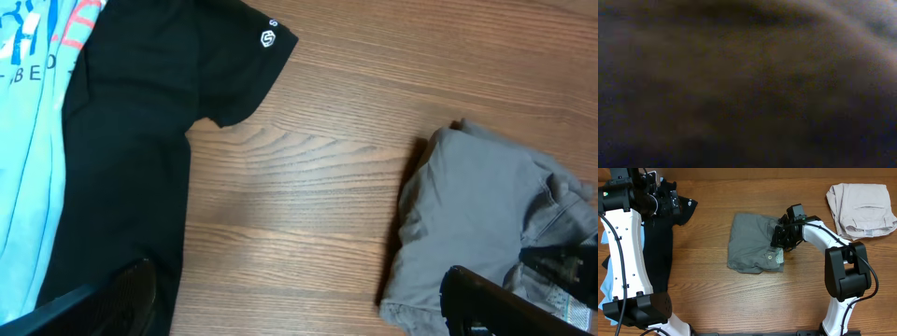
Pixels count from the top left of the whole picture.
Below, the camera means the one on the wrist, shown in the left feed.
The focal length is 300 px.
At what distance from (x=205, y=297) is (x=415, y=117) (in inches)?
13.86

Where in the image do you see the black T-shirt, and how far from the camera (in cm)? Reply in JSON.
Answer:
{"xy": [130, 140], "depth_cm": 31.2}

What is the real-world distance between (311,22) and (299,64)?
0.188 feet

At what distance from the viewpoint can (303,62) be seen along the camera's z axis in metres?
0.385

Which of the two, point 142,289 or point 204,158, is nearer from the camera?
point 142,289

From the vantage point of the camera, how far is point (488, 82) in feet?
1.426

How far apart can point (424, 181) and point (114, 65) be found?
1.197 feet

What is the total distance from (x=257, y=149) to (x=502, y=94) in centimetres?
36.3

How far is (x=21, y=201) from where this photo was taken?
0.979 feet

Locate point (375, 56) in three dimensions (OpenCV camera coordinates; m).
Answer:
(0.100, -0.150, 0.404)

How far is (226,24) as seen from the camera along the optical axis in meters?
0.357

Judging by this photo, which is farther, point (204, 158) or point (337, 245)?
point (337, 245)

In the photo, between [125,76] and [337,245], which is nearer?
[125,76]

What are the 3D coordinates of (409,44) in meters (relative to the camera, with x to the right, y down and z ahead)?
(0.150, -0.171, 0.413)

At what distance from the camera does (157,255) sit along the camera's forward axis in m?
0.330

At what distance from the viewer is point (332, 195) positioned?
38.7 cm

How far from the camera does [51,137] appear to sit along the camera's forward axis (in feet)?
0.973

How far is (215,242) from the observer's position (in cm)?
35.9
